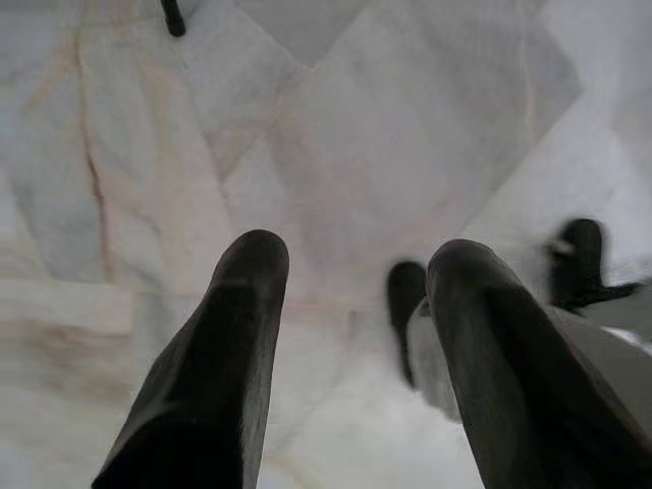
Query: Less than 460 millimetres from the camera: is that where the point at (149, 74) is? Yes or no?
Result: no
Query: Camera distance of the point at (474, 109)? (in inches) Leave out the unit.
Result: 24.4
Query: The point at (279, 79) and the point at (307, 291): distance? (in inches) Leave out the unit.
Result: 12.7
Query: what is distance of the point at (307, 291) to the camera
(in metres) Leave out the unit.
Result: 0.639
